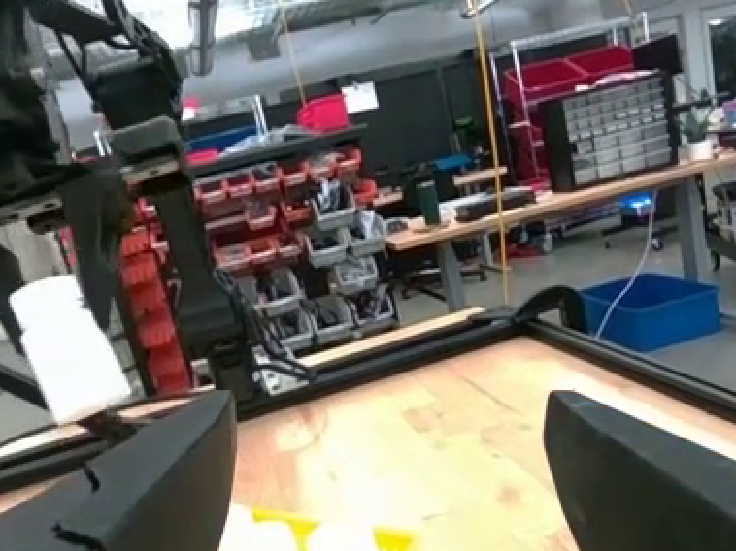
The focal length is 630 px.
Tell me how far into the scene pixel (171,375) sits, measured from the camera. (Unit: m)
2.38m
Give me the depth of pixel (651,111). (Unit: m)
2.46m
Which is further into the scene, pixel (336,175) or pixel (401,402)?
Pixel (336,175)
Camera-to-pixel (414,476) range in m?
0.50m
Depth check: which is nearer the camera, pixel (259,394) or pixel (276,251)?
Pixel (259,394)
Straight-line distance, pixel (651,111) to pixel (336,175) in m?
1.25m
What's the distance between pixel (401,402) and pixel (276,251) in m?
1.49m
